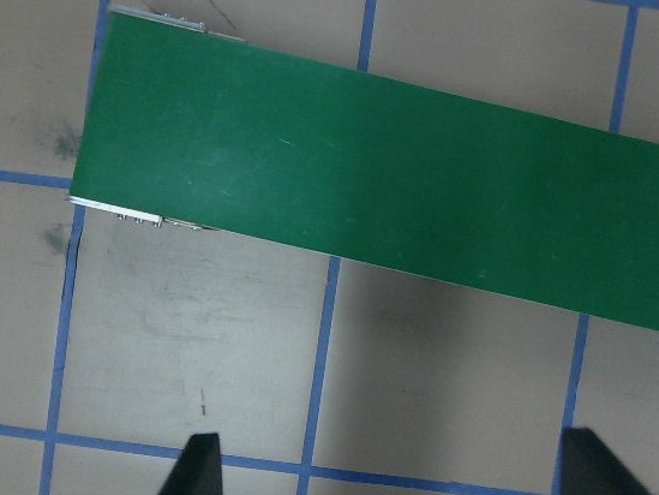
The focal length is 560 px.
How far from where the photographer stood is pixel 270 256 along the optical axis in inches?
20.55

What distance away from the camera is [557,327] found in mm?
523

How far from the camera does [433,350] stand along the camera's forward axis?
52.5 cm

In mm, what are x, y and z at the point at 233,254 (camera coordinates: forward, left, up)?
(522, 90, -6)

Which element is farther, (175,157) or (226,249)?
(226,249)

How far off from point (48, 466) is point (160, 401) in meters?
0.122

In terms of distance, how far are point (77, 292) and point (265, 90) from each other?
260 millimetres

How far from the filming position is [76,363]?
52.7 centimetres

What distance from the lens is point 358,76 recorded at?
1.477 feet

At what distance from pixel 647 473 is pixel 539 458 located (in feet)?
0.352

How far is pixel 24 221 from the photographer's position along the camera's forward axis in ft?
1.714

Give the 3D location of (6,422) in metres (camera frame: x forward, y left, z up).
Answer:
(0.529, 0.303, -0.164)

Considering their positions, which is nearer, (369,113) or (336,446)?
(369,113)

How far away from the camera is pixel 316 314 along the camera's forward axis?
0.524 meters

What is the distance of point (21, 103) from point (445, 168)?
392 millimetres

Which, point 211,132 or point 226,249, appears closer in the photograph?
point 211,132

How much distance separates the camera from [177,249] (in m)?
0.522

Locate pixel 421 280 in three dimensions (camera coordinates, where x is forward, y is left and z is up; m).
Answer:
(0.522, -0.087, -0.031)

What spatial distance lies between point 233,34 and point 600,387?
48.1 centimetres

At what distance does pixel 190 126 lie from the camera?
448 mm

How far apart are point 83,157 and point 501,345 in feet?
1.318
